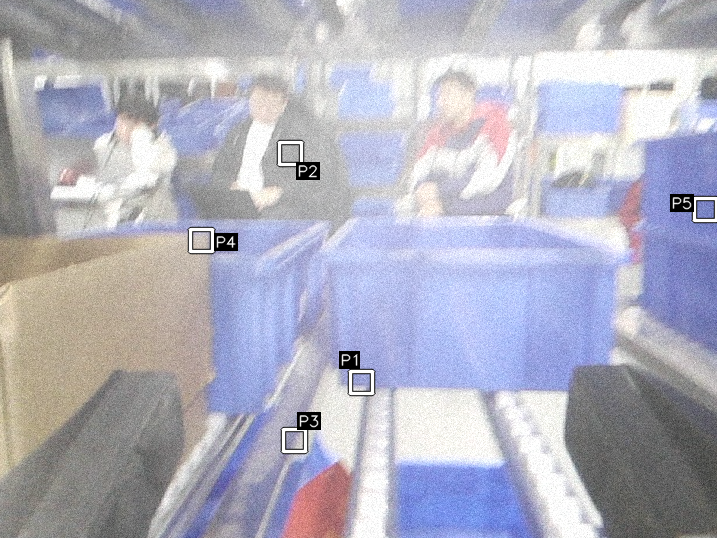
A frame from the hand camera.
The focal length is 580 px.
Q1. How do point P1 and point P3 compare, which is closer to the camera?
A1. Point P3 is nearer the lens.

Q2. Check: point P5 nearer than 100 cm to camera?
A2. yep

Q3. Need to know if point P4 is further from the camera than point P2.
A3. nope

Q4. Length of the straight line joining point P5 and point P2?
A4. My estimate is 212.2 cm.

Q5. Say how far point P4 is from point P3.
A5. Roughly 23.0 cm.

